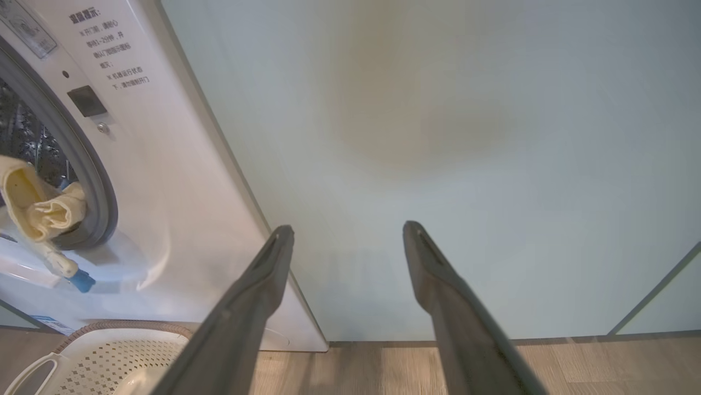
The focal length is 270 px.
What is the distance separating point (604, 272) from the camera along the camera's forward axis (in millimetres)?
275

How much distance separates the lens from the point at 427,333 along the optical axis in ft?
1.302

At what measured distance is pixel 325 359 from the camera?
482mm

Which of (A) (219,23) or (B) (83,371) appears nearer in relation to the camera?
(A) (219,23)

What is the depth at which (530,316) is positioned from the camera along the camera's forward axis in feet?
1.134

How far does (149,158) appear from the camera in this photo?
0.211 meters

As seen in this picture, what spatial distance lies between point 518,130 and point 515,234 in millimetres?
112

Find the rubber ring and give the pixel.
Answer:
(102, 186)

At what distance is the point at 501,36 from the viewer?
0.478 feet

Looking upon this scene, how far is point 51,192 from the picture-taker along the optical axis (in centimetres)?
26.7

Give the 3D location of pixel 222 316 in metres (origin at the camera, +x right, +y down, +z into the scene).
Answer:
(-0.032, 0.030, 0.067)

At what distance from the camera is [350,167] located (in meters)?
0.210

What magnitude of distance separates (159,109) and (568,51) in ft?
0.859

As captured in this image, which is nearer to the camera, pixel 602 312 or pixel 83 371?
pixel 602 312

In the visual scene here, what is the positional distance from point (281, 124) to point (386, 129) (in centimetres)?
7.4

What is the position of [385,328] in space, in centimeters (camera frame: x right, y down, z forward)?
(5.3, 19.2, 38.9)

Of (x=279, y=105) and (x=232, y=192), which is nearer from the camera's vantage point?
(x=279, y=105)

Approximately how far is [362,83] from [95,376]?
2.207 feet
